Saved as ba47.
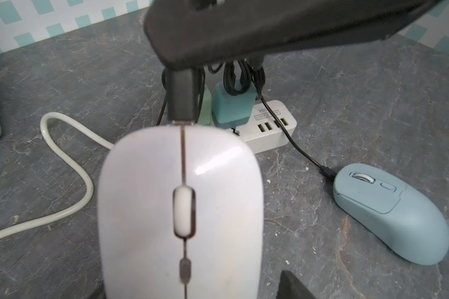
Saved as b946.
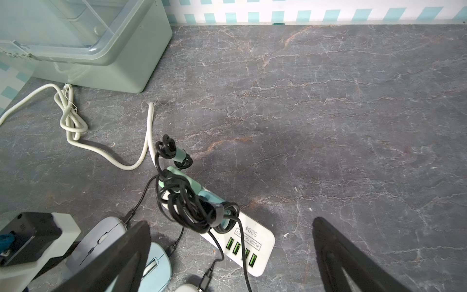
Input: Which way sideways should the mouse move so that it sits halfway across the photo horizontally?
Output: right
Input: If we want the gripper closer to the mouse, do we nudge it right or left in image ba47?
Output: right
